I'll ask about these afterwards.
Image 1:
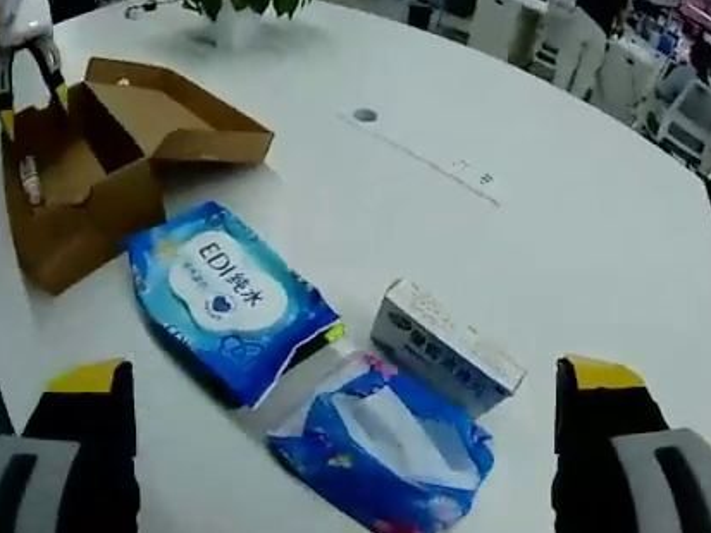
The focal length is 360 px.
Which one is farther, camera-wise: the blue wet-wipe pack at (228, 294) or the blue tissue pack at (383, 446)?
The blue wet-wipe pack is further away.
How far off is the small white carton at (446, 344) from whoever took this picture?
The small white carton at (446, 344) sits about 23.8 cm away.
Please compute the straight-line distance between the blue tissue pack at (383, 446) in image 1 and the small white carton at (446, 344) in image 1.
Roughly 8.2 cm in a straight line.
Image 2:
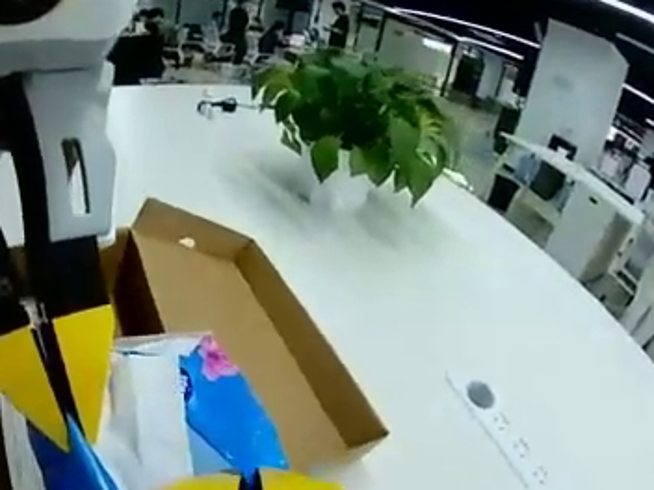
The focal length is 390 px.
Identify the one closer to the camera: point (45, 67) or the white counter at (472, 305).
Closer: point (45, 67)
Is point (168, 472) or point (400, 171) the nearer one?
Point (168, 472), I think.
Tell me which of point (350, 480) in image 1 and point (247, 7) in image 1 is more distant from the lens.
Point (247, 7) in image 1 lies farther out.
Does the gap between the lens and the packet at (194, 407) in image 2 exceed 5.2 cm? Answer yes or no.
Yes
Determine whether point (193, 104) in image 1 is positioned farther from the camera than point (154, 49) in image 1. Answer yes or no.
No
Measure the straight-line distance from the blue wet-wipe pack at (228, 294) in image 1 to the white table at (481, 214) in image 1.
About 29.9 cm apart.
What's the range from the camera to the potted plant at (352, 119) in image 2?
60.7 cm from the camera.
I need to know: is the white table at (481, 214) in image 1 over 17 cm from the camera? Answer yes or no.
Yes
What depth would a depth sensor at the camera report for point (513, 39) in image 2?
Point (513, 39) in image 2 sits about 481.1 cm away.
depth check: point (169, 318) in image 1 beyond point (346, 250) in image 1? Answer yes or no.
No
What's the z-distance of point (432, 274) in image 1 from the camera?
Its depth is about 35.2 cm.
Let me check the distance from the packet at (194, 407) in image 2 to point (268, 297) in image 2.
Approximately 30.9 cm.
